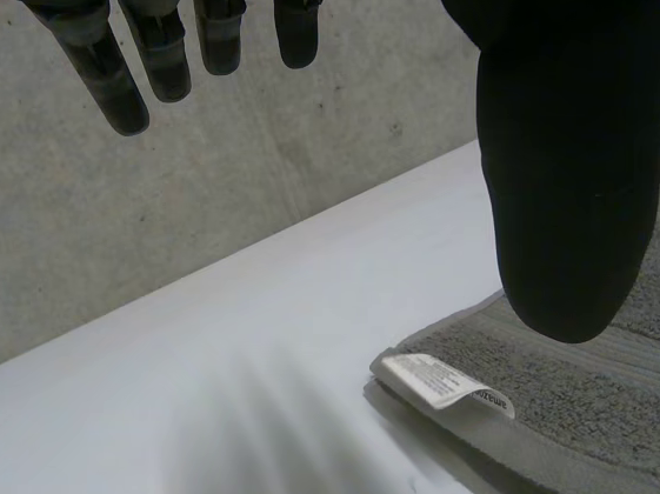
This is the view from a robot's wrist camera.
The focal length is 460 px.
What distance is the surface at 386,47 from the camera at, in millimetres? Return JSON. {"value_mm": 732}
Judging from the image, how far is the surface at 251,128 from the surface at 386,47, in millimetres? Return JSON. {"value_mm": 259}
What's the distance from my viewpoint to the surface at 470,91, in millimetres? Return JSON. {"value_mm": 813}
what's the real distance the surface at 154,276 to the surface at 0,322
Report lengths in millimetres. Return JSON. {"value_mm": 196}
